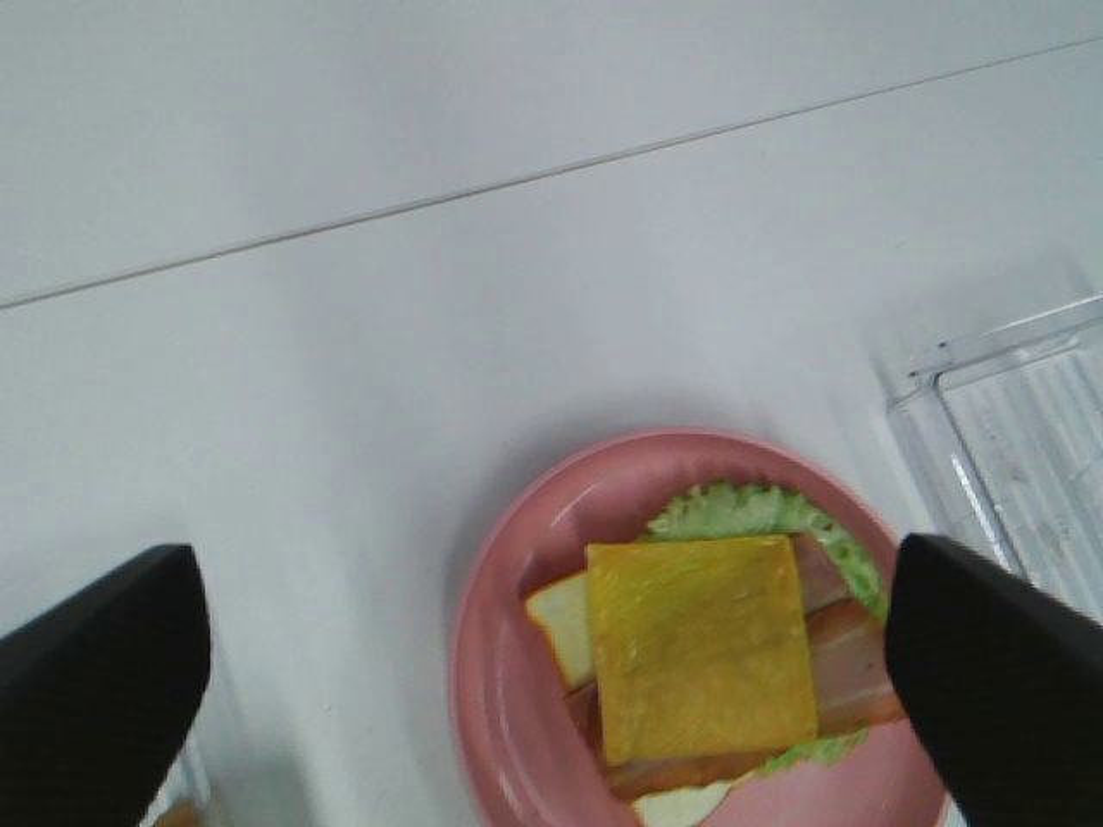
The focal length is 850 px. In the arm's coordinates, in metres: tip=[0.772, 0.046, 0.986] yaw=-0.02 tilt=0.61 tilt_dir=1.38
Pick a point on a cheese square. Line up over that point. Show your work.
Cheese square: pixel (702, 662)
Spot straight below the gripper: (464, 586)
Gap right in the picture ≈ 0.094 m
Gap up in the picture ≈ -0.028 m
Picture right, in the arm's axes = (cos(yaw), sin(yaw)) = (cos(-0.02), sin(-0.02)) = (1.000, -0.020)
Picture up, in the arm's axes = (-sin(yaw), cos(yaw)) = (0.020, 1.000)
Move = gap right × picture right + gap up × picture up = 0.094 × (1.000, -0.020) + (-0.028) × (0.020, 1.000) = (0.093, -0.030) m
New position = tip + move = (0.772, 0.046) + (0.093, -0.030) = (0.865, 0.016) m
Distance to move = √(0.093² + (-0.030)²) = 0.098 m
Lined up already (within 0.02 m)? 0.098 ≥ 0.02, so no
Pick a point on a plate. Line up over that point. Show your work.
Plate: pixel (535, 776)
Spot straight below the gripper: (464, 586)
Gap right in the picture ≈ 0.032 m
Gap up in the picture ≈ -0.074 m
Picture right, in the arm's axes = (cos(yaw), sin(yaw)) = (cos(-0.02), sin(-0.02)) = (1.000, -0.020)
Picture up, in the arm's axes = (-sin(yaw), cos(yaw)) = (0.020, 1.000)
Move = gap right × picture right + gap up × picture up = 0.032 × (1.000, -0.020) + (-0.074) × (0.020, 1.000) = (0.031, -0.075) m
New position = tip + move = (0.772, 0.046) + (0.031, -0.075) = (0.803, -0.029) m
Distance to move = √(0.031² + (-0.075)²) = 0.081 m
Lined up already (within 0.02 m)? 0.081 ≥ 0.02, so no
